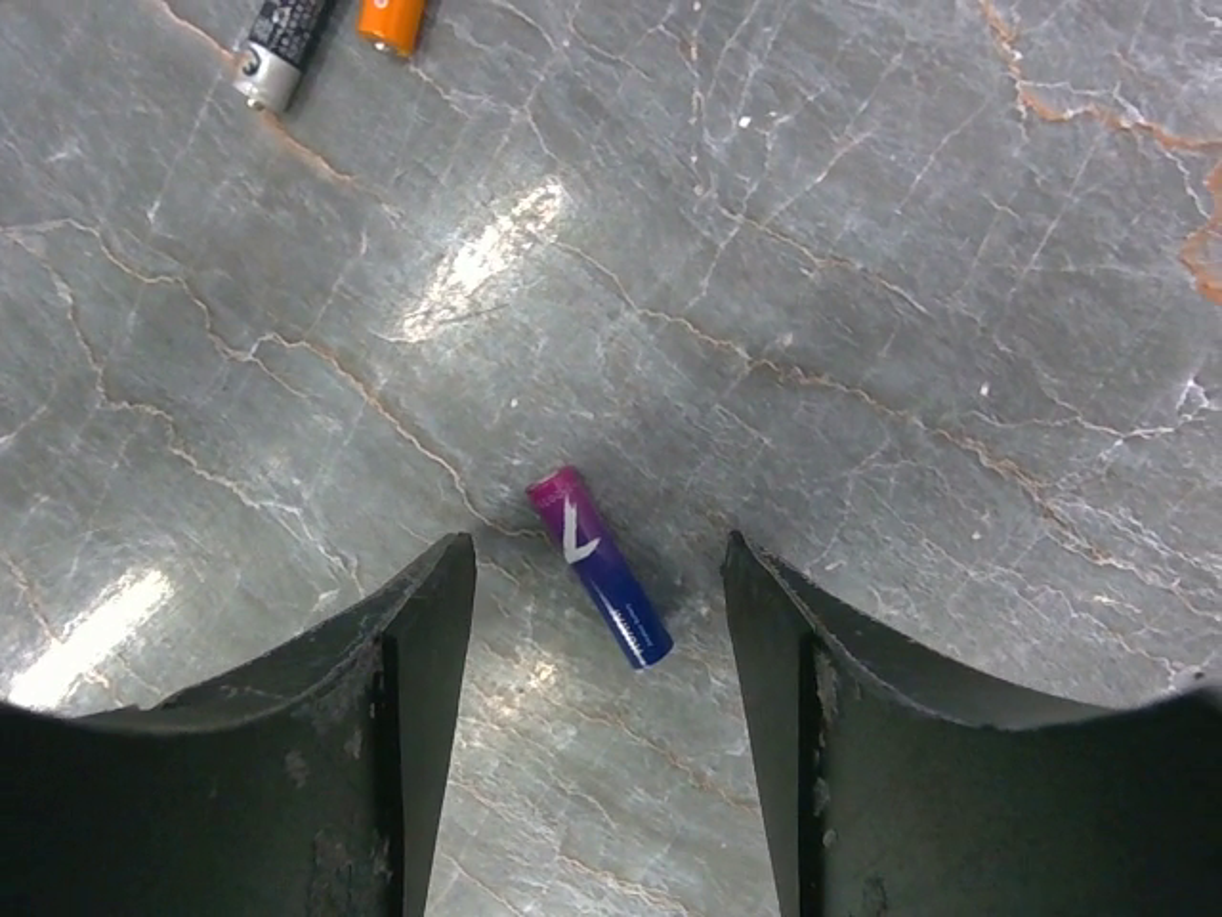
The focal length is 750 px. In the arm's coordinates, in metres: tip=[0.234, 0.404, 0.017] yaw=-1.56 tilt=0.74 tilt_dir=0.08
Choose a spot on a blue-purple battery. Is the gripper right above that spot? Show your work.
Blue-purple battery: at (562, 501)
Going straight down, the gripper lands at: (596, 551)
Gap right in the picture: about -0.006 m
Gap up in the picture: about 0.011 m
Picture right, in the arm's axes = (cos(yaw), sin(yaw)) = (cos(-1.56), sin(-1.56)) = (0.011, -1.000)
Picture up, in the arm's axes = (-sin(yaw), cos(yaw)) = (1.000, 0.011)
Move = gap right * picture right + gap up * picture up = -0.006 * (0.011, -1.000) + 0.011 * (1.000, 0.011) = (0.011, 0.006) m
Target = tip + move = (0.234, 0.404) + (0.011, 0.006) = (0.245, 0.410) m
Length of the move = sqrt(0.011^2 + 0.006^2) = 0.013 m
Lined up (within 0.02 m)? 0.013 < 0.02, so yes
